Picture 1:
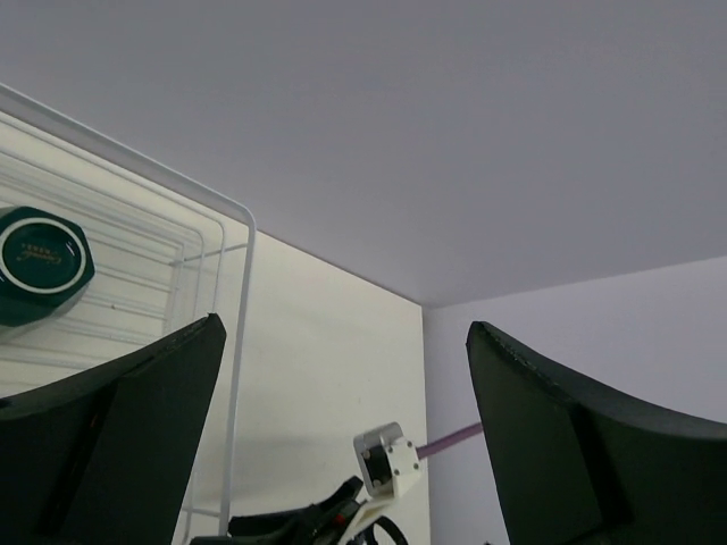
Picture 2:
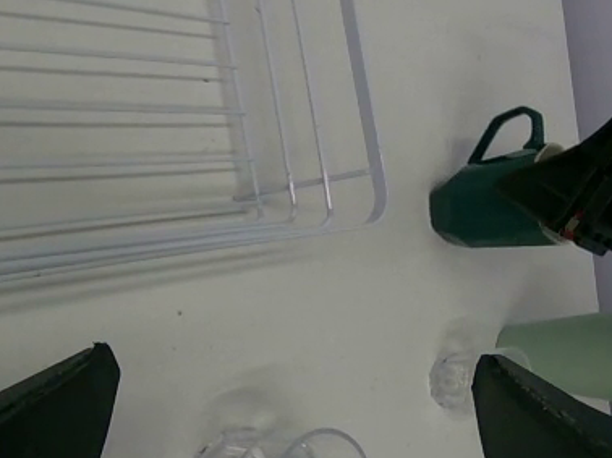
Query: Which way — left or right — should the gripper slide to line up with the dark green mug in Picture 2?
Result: Right
